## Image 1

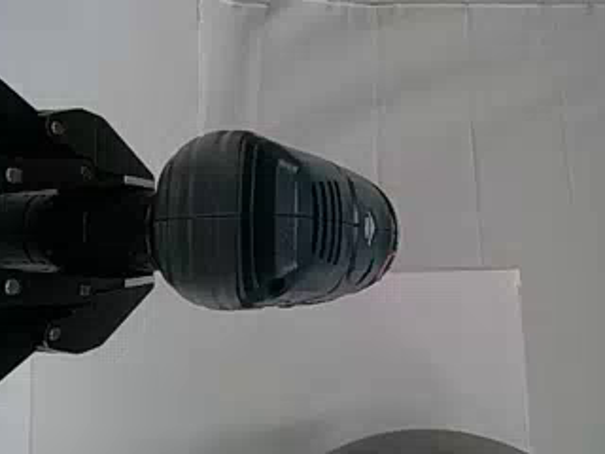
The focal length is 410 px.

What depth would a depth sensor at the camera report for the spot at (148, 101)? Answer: Around 82.9 centimetres.
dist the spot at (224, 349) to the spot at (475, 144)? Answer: Around 85.8 centimetres.
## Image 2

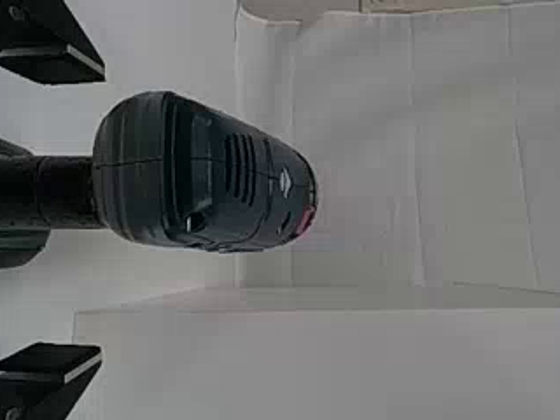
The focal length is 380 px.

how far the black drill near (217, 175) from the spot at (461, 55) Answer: Around 99.9 centimetres.
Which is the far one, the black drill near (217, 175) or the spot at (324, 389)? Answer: The spot at (324, 389).
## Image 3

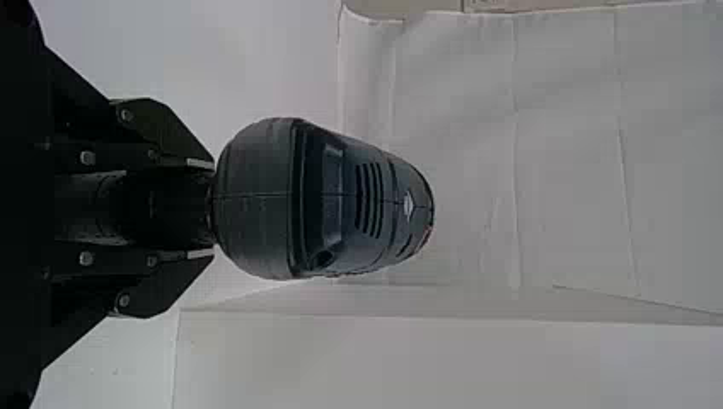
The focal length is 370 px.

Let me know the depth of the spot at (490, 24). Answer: Around 91.5 centimetres.
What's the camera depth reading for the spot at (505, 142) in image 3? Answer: Around 85.9 centimetres.
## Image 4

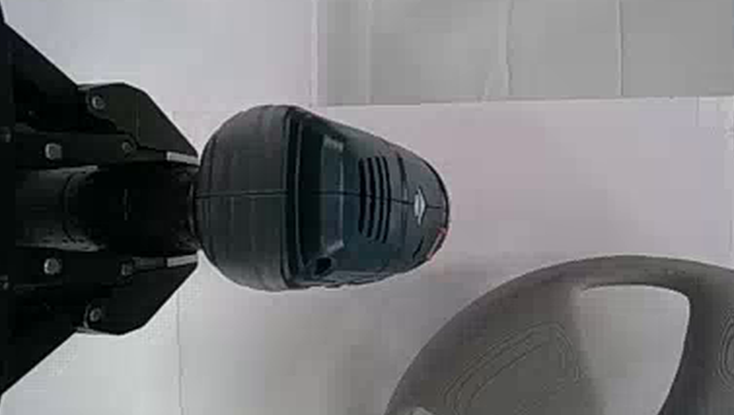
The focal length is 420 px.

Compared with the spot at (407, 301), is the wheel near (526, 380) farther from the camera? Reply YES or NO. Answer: NO.
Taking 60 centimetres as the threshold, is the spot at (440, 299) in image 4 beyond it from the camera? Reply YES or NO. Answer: NO.
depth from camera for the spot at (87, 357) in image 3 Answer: Around 19.4 centimetres.
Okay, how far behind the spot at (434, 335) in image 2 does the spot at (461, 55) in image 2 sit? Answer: Around 66.3 centimetres.
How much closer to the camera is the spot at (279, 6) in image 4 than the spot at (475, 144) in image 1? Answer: 34.4 centimetres.
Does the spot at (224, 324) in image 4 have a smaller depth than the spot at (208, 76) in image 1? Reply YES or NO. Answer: YES.
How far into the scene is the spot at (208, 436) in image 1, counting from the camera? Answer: Around 32.5 centimetres.
